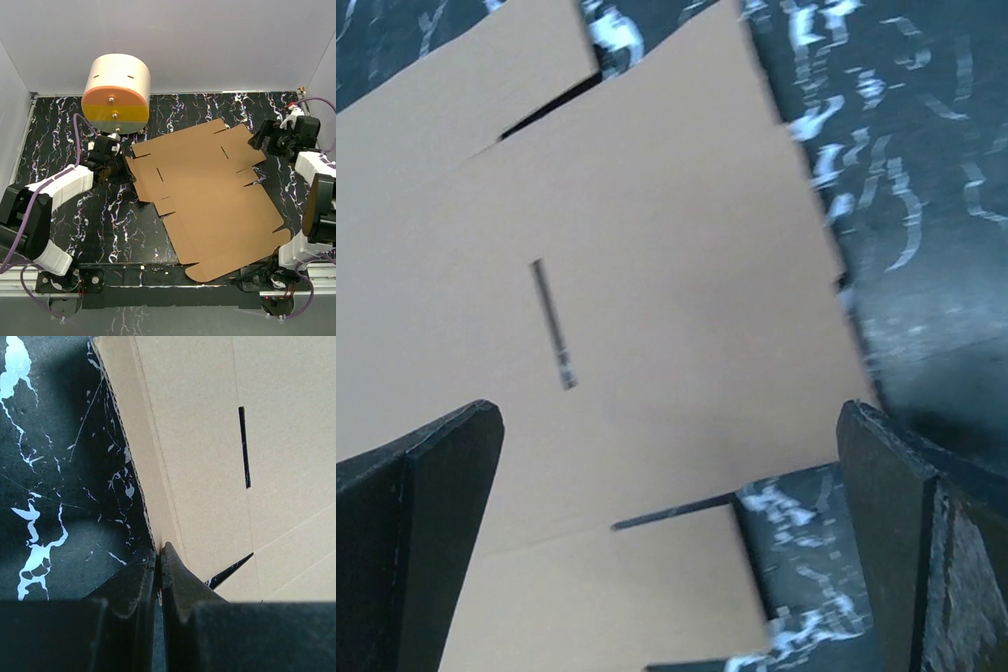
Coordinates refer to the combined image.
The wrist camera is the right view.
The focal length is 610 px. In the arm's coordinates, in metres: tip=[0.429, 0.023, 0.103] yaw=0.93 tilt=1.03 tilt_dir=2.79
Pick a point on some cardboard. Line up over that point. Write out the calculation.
Cardboard: pixel (523, 280)
Where the gripper would land: (772, 407)
Offset right in the picture ≈ -0.117 m
Offset up in the picture ≈ 0.059 m
Picture right, in the arm's axes = (cos(yaw), sin(yaw)) = (cos(0.93), sin(0.93)) = (0.598, 0.802)
Picture up, in the arm's axes = (-sin(yaw), cos(yaw)) = (-0.802, 0.598)
Move = offset right × picture right + offset up × picture up = -0.117 × (0.598, 0.802) + 0.059 × (-0.802, 0.598) = (-0.117, -0.059) m
Goal = tip + move = (0.429, 0.023) + (-0.117, -0.059) = (0.312, -0.036) m
Length of the move = √((-0.117)² + (-0.059)²) = 0.131 m
Lined up already (within 0.02 m)? 0.131 ≥ 0.02, so no
